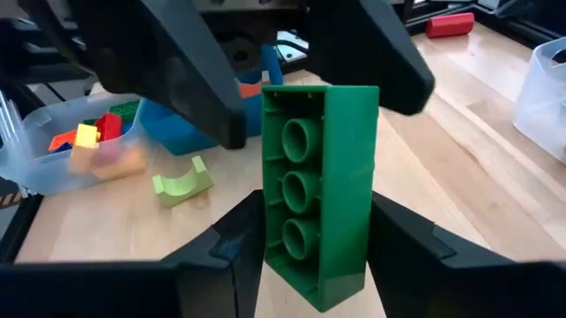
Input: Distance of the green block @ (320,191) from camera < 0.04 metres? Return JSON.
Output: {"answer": false}
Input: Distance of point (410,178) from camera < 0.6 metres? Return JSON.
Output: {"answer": true}
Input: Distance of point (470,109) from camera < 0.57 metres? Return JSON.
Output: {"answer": true}
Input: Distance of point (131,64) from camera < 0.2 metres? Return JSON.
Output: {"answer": true}
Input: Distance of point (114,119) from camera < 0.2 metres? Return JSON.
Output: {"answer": false}
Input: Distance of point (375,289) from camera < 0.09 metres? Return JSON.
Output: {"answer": false}
